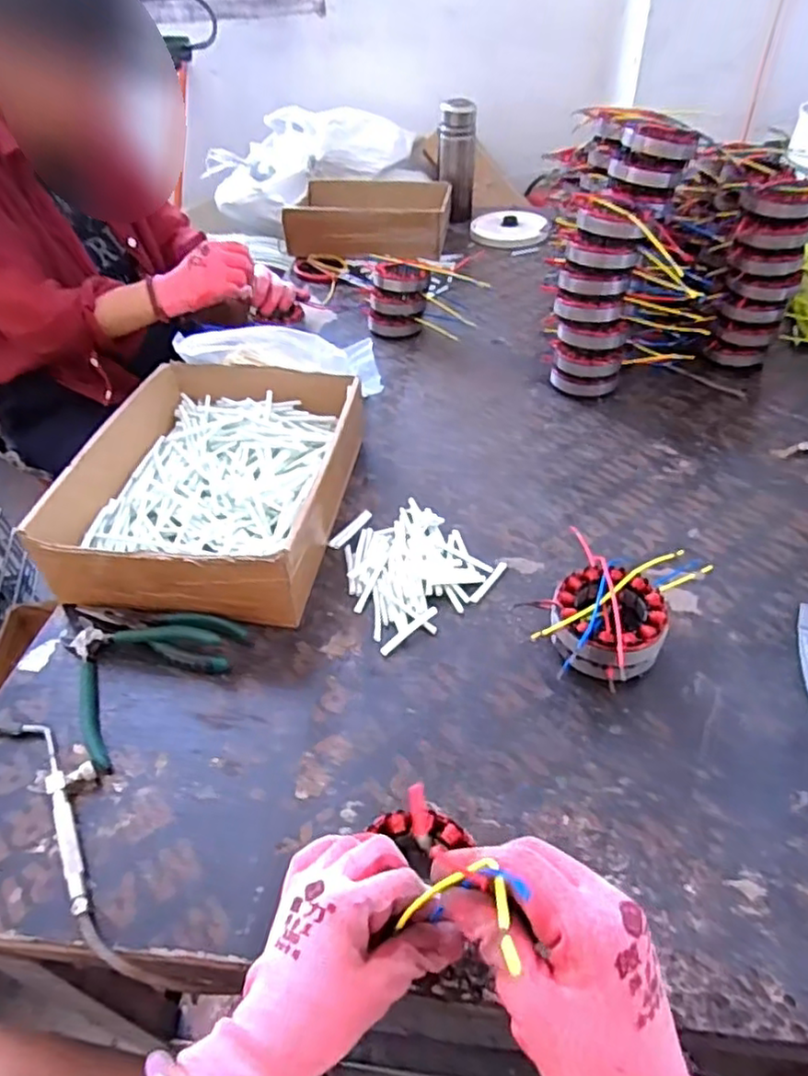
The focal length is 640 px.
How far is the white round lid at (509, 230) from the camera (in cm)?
132.1
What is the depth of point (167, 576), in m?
0.621
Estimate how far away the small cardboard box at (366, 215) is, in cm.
126.8
